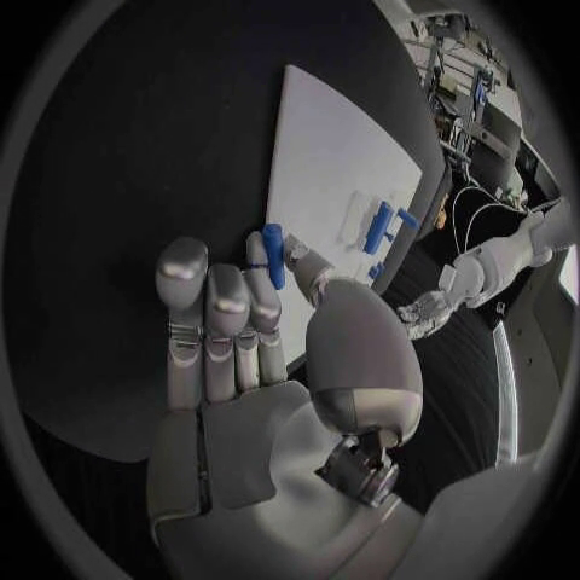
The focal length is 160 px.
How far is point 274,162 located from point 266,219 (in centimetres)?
3.8

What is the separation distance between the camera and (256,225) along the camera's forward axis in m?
0.128

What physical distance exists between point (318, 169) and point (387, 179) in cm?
14.7

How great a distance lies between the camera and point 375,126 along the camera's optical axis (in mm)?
128

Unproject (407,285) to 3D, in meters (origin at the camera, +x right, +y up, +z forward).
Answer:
(1.251, 0.027, 1.427)

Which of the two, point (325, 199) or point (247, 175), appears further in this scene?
point (325, 199)

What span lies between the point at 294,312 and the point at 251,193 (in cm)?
14.8

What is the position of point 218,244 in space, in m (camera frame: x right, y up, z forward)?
(-0.053, 0.027, 0.116)

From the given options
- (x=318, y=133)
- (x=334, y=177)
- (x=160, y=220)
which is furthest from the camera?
(x=334, y=177)

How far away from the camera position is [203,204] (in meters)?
0.094

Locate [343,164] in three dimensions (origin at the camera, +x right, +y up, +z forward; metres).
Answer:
(0.055, 0.098, 0.138)

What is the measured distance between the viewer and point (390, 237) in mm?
265

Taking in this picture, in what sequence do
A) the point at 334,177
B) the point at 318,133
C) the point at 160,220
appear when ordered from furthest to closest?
the point at 334,177 → the point at 318,133 → the point at 160,220

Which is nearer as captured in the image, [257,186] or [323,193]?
[257,186]

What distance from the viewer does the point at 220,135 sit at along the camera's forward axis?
0.075m

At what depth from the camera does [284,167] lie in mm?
108

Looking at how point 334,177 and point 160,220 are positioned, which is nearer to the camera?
point 160,220

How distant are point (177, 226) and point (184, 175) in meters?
0.028

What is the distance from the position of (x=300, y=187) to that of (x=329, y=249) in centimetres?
9.2

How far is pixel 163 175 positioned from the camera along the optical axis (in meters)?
0.069

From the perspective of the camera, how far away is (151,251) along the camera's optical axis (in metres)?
0.087

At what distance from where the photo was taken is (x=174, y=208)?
0.272 ft

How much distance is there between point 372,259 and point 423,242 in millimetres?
2970
